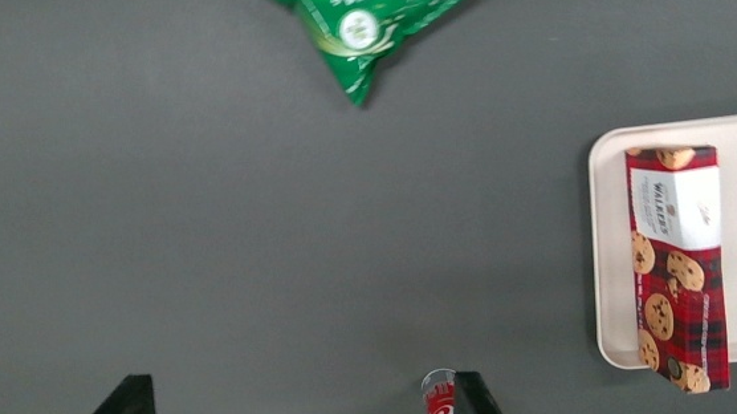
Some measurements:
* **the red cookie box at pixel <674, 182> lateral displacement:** right: 32.0 cm
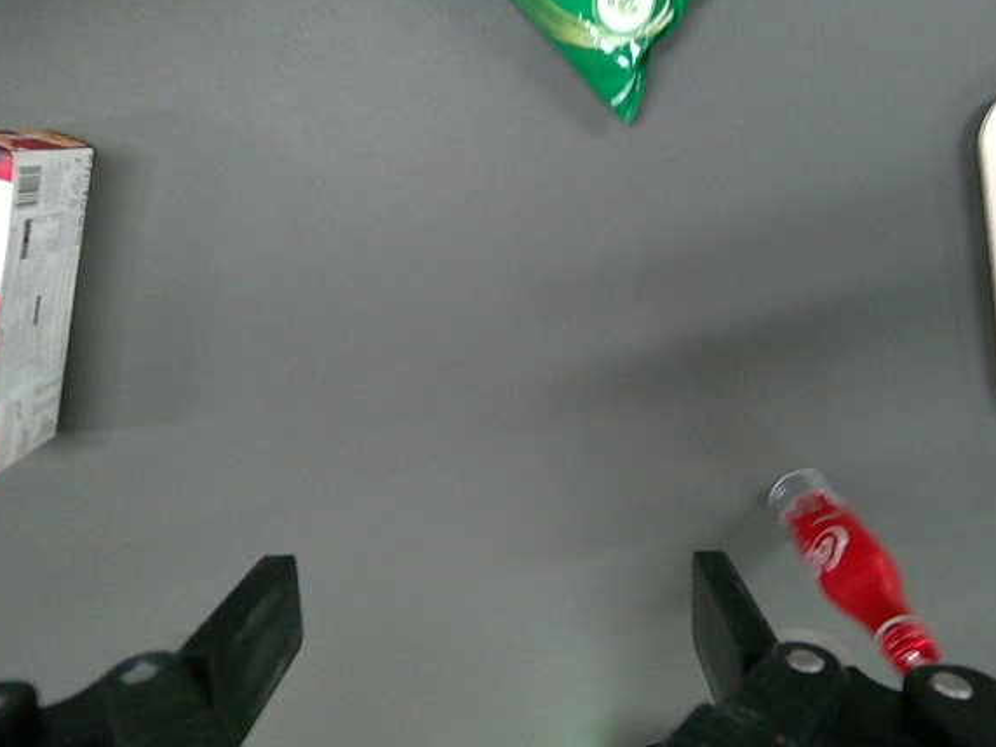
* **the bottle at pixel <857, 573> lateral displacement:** right: 22.2 cm
